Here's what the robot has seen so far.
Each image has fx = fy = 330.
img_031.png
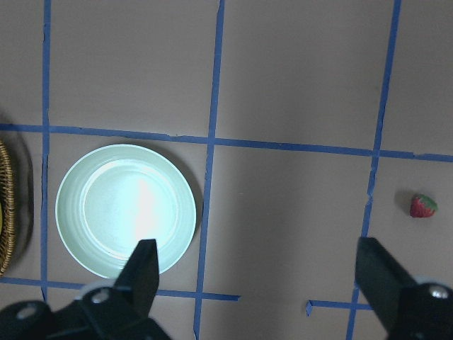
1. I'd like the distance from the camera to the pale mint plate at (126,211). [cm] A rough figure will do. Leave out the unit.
48
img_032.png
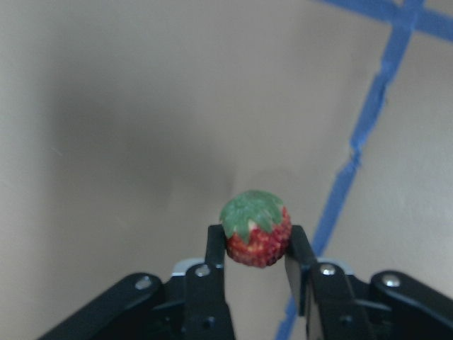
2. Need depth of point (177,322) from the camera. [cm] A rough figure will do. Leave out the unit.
8
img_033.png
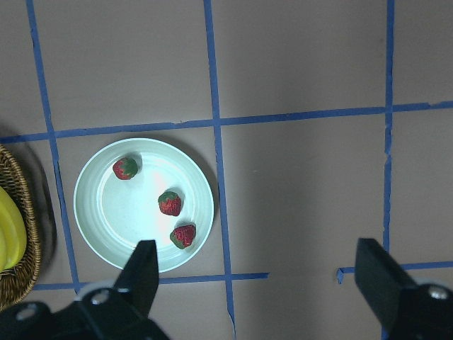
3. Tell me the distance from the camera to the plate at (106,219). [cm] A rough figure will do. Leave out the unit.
48
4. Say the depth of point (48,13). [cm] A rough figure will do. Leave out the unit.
44
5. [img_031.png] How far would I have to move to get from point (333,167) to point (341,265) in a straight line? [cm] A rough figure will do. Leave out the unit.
15
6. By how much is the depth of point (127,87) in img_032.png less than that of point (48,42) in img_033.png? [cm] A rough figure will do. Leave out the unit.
29
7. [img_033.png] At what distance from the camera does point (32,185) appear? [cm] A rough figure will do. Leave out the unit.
48
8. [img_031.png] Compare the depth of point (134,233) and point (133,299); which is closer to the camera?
point (133,299)
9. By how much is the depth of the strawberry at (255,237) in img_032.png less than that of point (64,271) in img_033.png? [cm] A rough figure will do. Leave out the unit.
37
